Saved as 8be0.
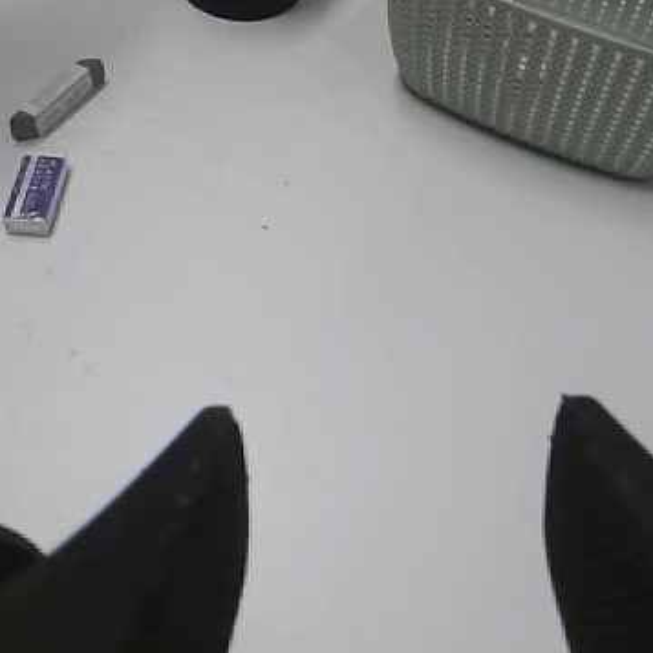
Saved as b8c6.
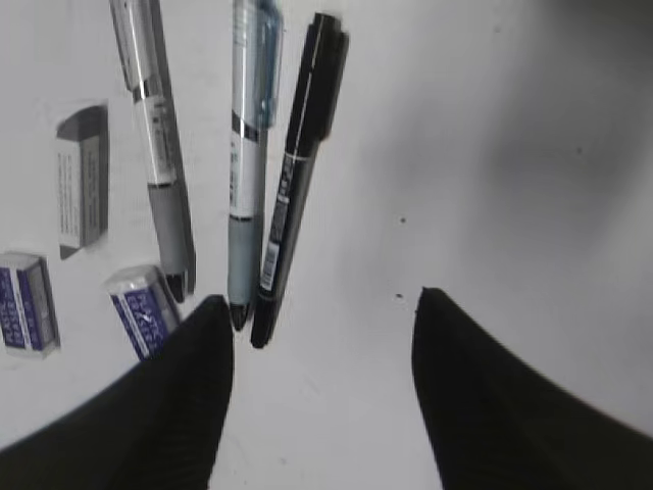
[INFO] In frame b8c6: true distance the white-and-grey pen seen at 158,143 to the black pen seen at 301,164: 5.4 centimeters
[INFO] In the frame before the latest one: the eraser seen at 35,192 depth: 43.6 centimeters
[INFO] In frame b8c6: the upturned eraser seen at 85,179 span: 5.5 centimeters
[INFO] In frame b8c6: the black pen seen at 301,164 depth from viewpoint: 18.6 centimeters
